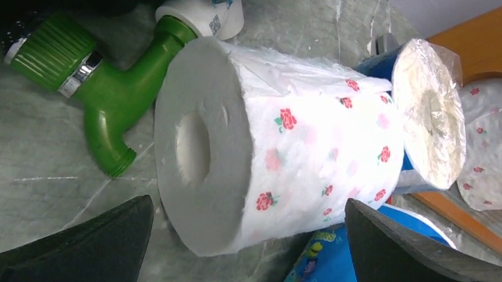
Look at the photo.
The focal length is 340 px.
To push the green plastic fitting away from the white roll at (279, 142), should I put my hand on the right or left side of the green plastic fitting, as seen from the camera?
Right
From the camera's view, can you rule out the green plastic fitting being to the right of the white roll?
Yes
